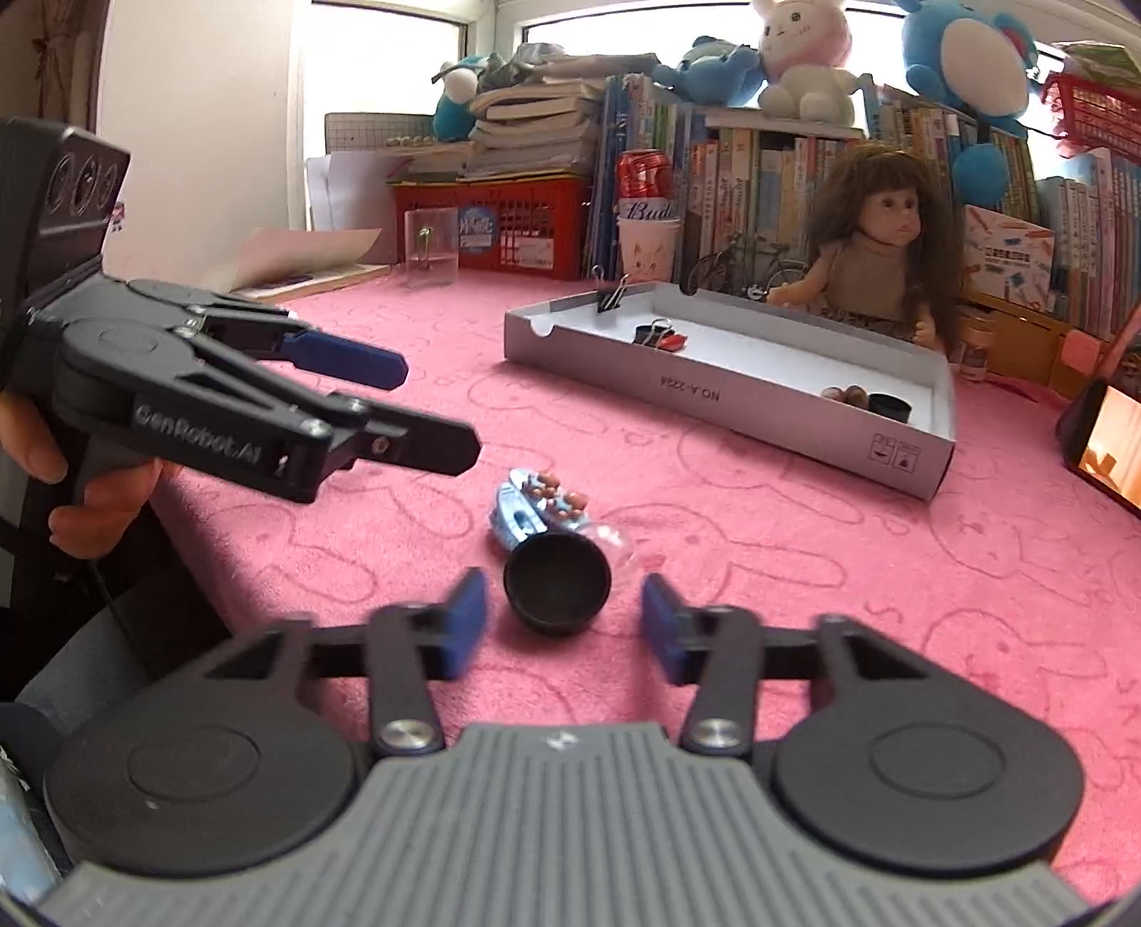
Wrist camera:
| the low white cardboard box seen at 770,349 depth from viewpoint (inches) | 17.6 |
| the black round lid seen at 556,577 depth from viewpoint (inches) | 6.0 |
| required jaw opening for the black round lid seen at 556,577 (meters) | 0.031 |
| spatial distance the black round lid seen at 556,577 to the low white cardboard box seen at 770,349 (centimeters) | 37.4 |
